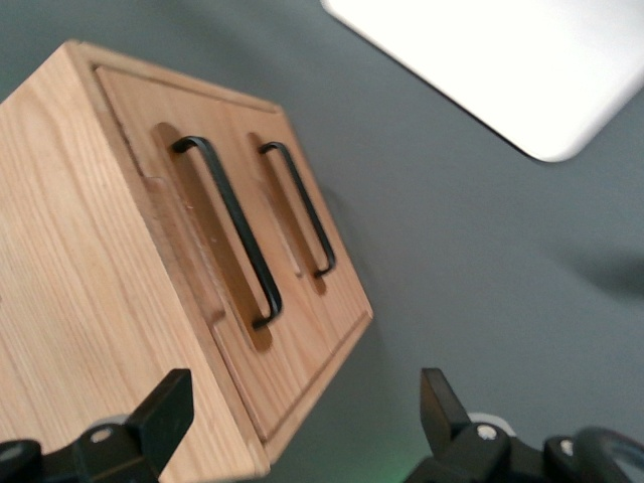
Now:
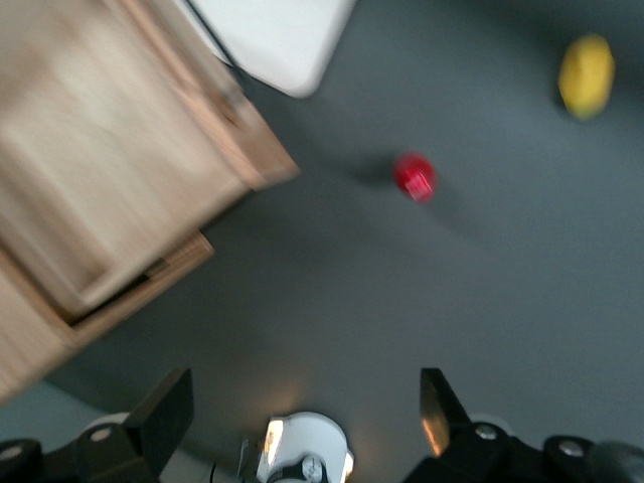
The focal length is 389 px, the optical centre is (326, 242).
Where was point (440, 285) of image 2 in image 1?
out of view
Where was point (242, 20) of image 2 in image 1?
[508, 67]
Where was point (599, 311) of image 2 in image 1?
out of view
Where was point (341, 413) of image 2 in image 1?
out of view
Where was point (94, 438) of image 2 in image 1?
on the gripper
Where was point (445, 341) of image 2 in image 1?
out of view
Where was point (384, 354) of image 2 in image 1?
out of view
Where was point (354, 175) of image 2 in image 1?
[602, 294]
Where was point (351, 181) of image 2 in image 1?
[594, 301]
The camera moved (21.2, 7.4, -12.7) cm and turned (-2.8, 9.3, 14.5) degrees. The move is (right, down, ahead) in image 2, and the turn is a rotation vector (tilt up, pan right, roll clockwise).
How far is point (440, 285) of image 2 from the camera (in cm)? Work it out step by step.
Match in image 1: out of view, so can't triangulate
Estimated depth ≈ 67.2 cm
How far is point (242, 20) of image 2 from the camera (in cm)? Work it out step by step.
Match in image 1: (508, 67)
Lens distortion: small
Without the rotation = (508, 67) rotated by (2.8, -9.3, -14.5) degrees = (391, 22)
Parallax in x = 391 - 242 = 149 px
Pixels from centre = 391 - 326 = 65 px
Depth = (focal length * move right - pixels from centre * move ahead) / parallax = (389 * 21.2 - 65 * (-12.7)) / 149 = (8246.8 - (-825.5)) / 149 = 9072.3 / 149 = 60.9 cm
